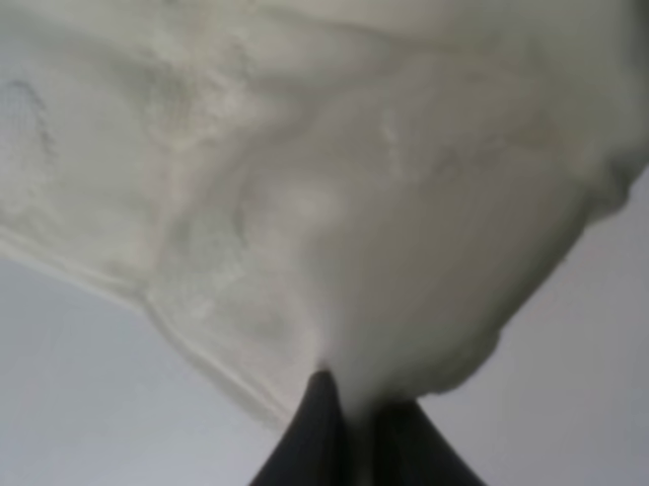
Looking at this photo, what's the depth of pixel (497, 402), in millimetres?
Approx. 185 millimetres
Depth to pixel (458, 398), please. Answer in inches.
Approx. 7.3 inches
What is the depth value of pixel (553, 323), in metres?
Approx. 0.175 metres
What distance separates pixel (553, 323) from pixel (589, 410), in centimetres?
Approx. 2.9 centimetres
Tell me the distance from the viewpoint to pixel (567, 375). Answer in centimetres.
Approx. 17.9 centimetres
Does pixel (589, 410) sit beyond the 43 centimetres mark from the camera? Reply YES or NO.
NO
